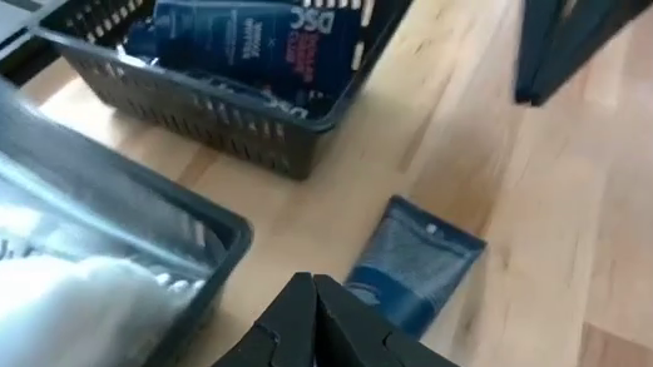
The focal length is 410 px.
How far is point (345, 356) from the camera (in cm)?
7.1
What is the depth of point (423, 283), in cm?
15.5
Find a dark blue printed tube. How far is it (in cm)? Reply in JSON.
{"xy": [419, 256], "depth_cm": 16.6}
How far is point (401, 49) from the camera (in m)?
0.257
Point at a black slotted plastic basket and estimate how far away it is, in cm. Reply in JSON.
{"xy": [277, 139], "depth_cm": 17.3}
